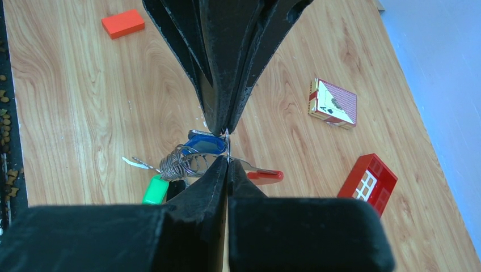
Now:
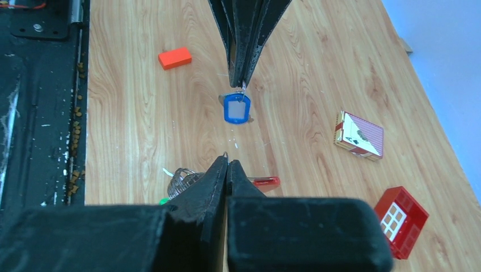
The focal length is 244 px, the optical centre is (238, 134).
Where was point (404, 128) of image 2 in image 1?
[375, 93]
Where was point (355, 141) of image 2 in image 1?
[329, 111]
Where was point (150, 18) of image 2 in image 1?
out of view
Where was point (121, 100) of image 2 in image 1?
[59, 79]
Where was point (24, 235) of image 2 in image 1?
on the gripper
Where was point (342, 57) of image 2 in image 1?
[315, 18]
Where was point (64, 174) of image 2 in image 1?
out of view
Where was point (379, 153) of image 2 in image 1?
[352, 121]
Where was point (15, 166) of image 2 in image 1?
out of view
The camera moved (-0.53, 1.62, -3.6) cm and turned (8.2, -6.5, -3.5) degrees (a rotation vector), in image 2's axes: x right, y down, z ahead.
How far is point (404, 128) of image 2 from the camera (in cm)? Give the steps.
In image 1: (375, 93)
Lens distortion: small
With the camera's turn undone = (375, 93) rotated by (-8.2, 6.5, 3.5) degrees = (413, 136)
Disparity in x = 413 − 404 = 9 px, too small to triangulate
Depth by eye ≈ 51.0 cm
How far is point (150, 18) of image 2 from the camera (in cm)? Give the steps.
In image 1: out of view, so can't triangulate
Depth by eye ≈ 43.1 cm
